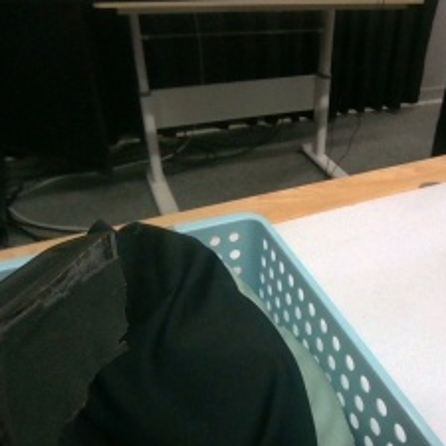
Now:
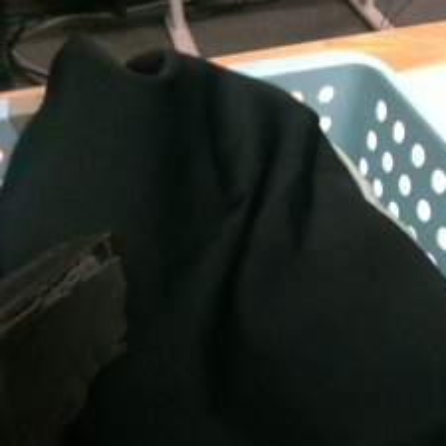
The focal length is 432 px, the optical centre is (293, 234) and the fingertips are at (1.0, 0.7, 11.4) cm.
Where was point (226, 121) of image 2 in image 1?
[166, 254]
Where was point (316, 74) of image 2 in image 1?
[225, 226]
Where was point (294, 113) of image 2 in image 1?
[200, 251]
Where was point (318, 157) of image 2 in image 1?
[214, 271]
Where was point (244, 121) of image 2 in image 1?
[175, 254]
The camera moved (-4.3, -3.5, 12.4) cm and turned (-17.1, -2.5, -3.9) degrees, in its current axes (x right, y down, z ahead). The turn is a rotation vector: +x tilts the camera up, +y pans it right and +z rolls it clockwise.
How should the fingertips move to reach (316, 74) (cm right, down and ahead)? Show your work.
Same point in image 1: (225, 226)
Lens distortion: small
Without the rotation = (225, 226) rotated by (17.1, 2.5, 3.9) degrees = (246, 89)
Disparity in x = 246 - 316 = -70 px
Pixels from centre = 246 - 293 = -47 px
Depth = (focal length * move right - pixels from centre * move ahead) / disparity = (432 * (-4.3) - (-47) * 12.4) / (-70) = (-1857.6 - (-582.8)) / (-70) = -1274.8 / (-70) = 18.2 cm
Right of the camera = (x - centre x) * depth / focal length = (316 - 293) * 18.2 / 432 = 1.0 cm
Down from the camera = (y - centre y) * depth / focal length = (74 - 234) * 18.2 / 432 = -6.7 cm
From the fingertips = (right, down, depth) - fingertips = (1.0, -6.7, 18.2) - (1.0, 0.7, 11.4) = (0.0, -7.4, 6.8) cm
Between the fingers? no
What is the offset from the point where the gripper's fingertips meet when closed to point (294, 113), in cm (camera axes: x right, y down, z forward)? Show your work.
Same point in image 1: (200, 251)
Lens distortion: small
Without the rotation = (200, 251) rotated by (17.1, 2.5, 3.9) degrees = (220, 114)
Disparity in x = 220 - 294 = -74 px
Pixels from centre = 220 - 293 = -73 px
Depth = (focal length * move right - pixels from centre * move ahead) / disparity = (432 * (-4.3) - (-73) * 12.4) / (-74) = (-1857.6 - (-905.2)) / (-74) = -952.4 / (-74) = 12.9 cm
Right of the camera = (x - centre x) * depth / focal length = (294 - 293) * 12.9 / 432 = 0.0 cm
Down from the camera = (y - centre y) * depth / focal length = (113 - 234) * 12.9 / 432 = -3.6 cm
From the fingertips = (right, down, depth) - fingertips = (0.0, -3.6, 12.9) - (1.0, 0.7, 11.4) = (-1.0, -4.3, 1.5) cm
Between the fingers? no
